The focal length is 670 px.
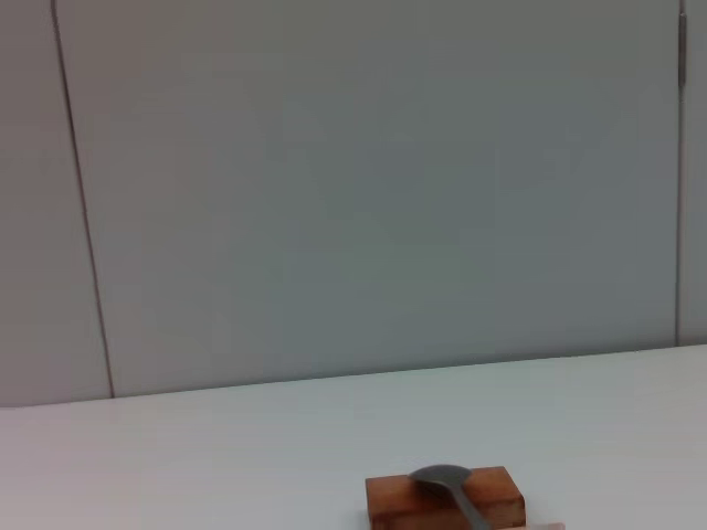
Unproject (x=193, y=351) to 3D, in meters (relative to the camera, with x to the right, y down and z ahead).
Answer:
(-0.104, 0.057, 0.460)

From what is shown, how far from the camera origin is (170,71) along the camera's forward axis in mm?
424

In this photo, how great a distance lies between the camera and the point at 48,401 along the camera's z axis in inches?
18.07

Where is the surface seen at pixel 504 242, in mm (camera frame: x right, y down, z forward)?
(108, -17, 460)

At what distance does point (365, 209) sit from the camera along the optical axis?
1.473 feet

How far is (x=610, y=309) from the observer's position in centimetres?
47.5

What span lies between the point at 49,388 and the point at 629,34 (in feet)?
1.47

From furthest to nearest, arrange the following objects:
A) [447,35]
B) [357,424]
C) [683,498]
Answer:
[447,35]
[357,424]
[683,498]

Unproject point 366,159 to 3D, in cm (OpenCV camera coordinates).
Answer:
(1.3, -7.1, 44.3)

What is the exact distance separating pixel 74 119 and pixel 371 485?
0.30 meters

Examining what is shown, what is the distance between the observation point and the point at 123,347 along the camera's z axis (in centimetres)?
45.6

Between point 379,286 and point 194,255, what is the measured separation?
0.13m

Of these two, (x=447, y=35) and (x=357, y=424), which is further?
(x=447, y=35)

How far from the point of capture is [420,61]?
0.43m

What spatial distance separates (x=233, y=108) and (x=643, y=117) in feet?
0.88

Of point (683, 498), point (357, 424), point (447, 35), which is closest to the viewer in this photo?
point (683, 498)

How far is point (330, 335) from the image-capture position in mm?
464

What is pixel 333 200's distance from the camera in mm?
447

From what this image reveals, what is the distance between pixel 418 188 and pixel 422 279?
0.06 m

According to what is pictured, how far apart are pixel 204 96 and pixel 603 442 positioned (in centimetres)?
30.6

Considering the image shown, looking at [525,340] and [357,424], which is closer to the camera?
[357,424]

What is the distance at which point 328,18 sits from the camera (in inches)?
16.68

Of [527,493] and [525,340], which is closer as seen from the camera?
[527,493]
